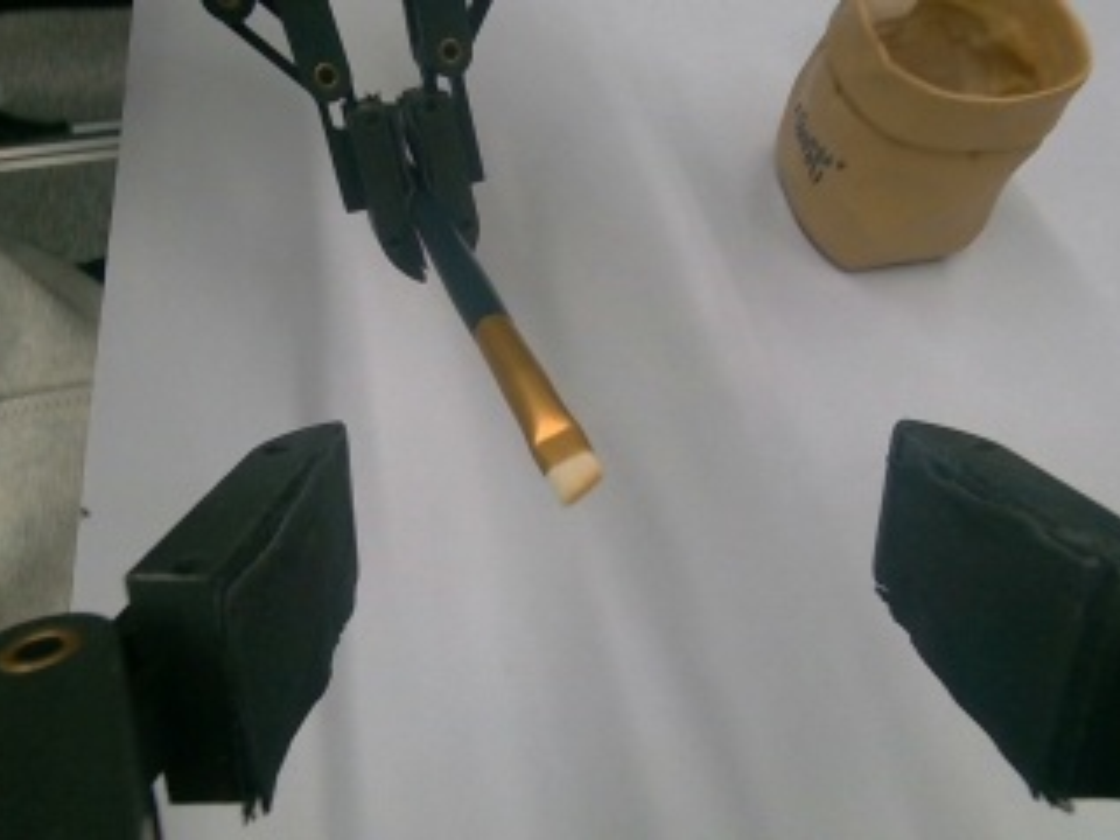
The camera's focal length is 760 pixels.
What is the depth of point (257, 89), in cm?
31.6
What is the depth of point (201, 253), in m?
0.273
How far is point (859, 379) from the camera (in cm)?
25.5
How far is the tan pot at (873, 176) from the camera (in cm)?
24.4
